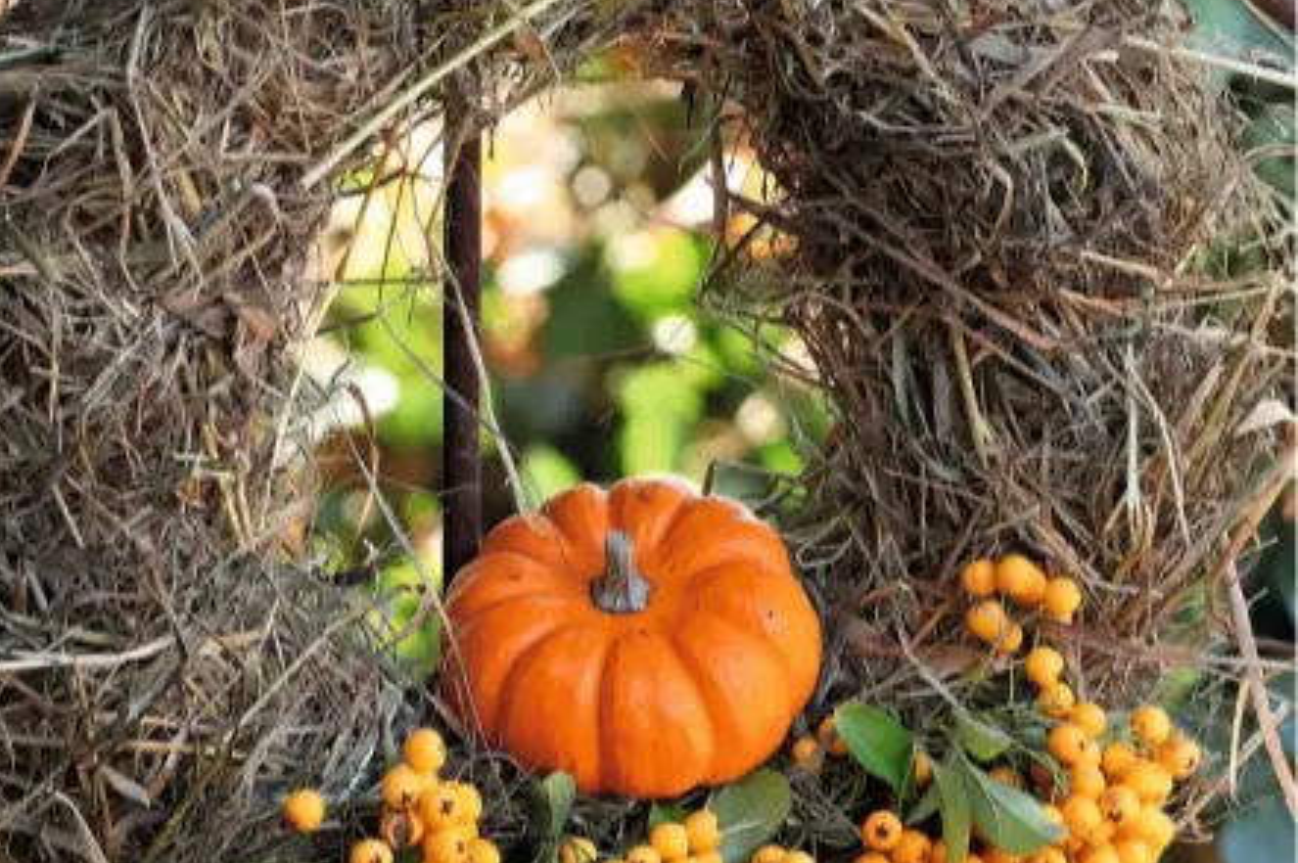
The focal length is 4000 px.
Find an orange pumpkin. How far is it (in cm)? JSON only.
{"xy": [632, 641], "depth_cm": 88.5}
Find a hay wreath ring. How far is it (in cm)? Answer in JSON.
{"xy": [850, 259], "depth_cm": 92.0}
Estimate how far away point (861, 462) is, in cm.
93.1
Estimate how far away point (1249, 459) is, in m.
0.92
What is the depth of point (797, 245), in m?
0.94
